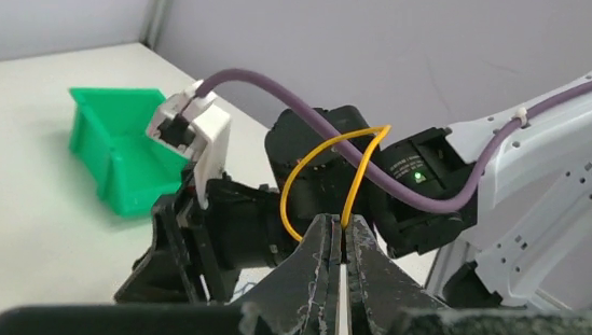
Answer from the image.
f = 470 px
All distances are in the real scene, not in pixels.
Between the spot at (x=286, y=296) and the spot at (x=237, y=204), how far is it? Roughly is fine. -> 27 centimetres
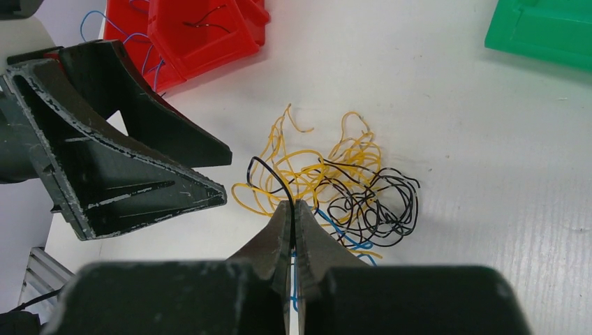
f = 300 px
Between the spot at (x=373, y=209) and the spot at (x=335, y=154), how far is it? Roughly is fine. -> 6 centimetres
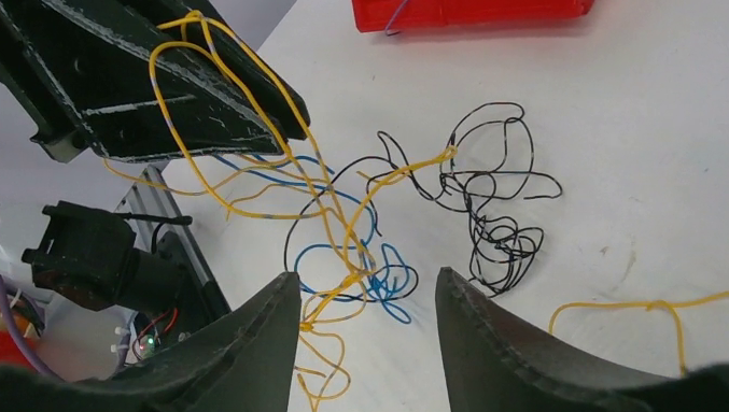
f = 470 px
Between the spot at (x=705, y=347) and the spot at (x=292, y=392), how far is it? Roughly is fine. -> 27 centimetres
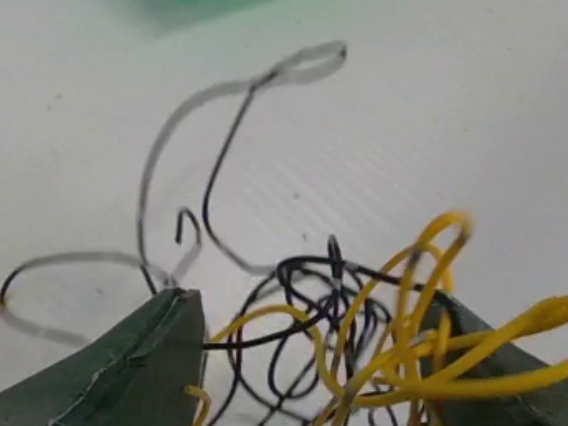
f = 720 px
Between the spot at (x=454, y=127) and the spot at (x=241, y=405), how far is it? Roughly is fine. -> 16 centimetres
